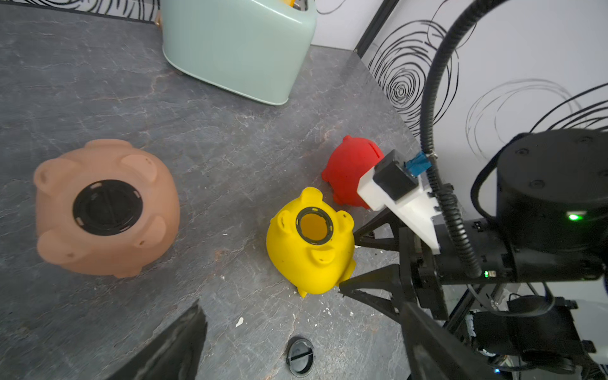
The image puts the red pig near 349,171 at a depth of 34.7 centimetres.
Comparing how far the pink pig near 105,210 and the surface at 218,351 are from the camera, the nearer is the pink pig near 105,210.
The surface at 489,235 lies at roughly 18.9 centimetres from the camera.
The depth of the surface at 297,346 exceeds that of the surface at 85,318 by 6.7 centimetres.
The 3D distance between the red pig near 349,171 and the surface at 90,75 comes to 41.0 centimetres.
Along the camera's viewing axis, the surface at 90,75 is 31.1 centimetres out.
